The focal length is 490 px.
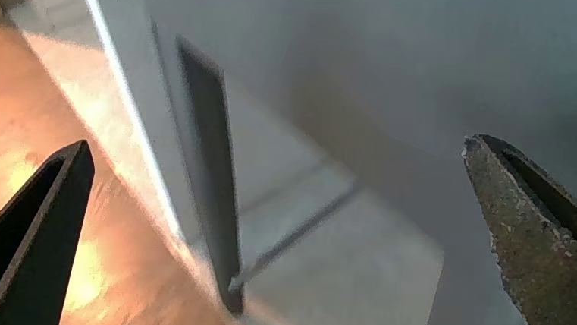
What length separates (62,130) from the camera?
1.107 meters

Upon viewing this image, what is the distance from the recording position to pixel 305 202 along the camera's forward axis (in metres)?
0.912

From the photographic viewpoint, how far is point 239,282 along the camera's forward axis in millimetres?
672

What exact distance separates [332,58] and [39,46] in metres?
1.420

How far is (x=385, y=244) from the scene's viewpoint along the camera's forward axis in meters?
0.836

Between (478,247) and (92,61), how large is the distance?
51.13 inches

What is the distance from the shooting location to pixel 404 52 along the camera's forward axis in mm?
187

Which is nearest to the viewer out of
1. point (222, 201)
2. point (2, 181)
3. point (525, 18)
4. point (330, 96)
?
point (525, 18)

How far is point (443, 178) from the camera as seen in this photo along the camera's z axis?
0.667 ft

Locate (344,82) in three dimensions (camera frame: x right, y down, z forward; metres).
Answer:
(0.025, -0.036, 0.225)

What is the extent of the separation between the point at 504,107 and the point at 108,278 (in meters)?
0.785

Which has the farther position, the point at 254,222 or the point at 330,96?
the point at 254,222

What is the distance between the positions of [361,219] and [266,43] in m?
0.646

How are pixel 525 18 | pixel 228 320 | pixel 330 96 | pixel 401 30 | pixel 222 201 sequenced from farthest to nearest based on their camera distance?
pixel 228 320 > pixel 222 201 > pixel 330 96 > pixel 401 30 > pixel 525 18

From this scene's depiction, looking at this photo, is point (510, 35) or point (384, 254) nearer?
point (510, 35)

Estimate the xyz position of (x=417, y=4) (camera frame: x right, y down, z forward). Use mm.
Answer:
(43, -53, 169)

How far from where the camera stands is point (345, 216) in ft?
2.911

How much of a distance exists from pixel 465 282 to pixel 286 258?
2.006ft

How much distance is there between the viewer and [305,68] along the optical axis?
0.248 m

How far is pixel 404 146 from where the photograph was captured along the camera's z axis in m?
0.213

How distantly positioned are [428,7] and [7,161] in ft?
3.639

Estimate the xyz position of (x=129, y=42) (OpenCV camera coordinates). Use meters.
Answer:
(-0.196, -0.147, 0.585)

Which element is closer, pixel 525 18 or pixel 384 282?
pixel 525 18
